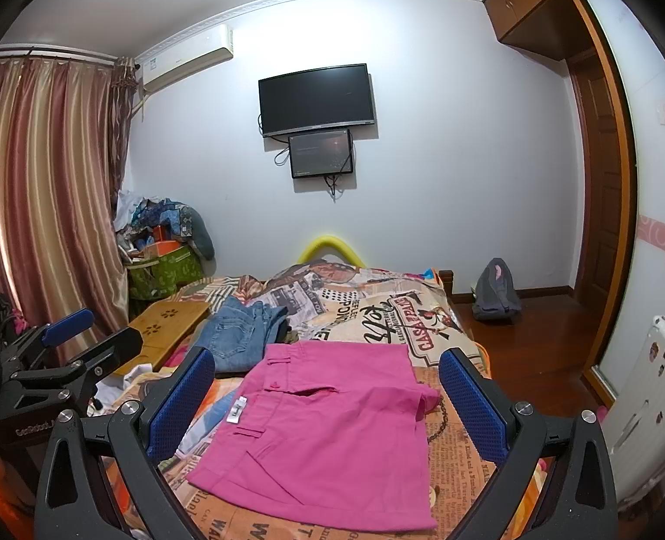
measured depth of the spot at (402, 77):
138 cm.
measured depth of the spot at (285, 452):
28 cm.
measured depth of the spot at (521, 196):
152 cm.
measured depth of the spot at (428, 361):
54 cm.
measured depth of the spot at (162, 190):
182 cm.
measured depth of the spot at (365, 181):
165 cm.
